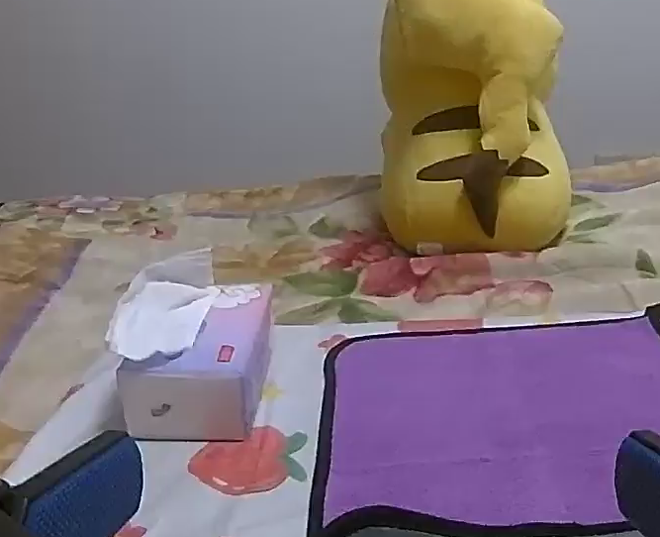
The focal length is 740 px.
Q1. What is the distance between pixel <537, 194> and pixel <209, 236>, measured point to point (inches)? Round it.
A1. Close to 17 in.

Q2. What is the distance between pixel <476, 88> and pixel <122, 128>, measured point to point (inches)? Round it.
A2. Close to 50 in.

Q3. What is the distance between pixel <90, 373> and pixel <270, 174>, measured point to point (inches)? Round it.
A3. Close to 52 in.

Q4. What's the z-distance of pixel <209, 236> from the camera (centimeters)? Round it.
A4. Estimated at 98 cm.

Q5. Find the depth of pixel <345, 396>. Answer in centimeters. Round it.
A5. Roughly 54 cm from the viewpoint.

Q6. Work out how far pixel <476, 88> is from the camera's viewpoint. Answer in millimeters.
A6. The depth is 805 mm.

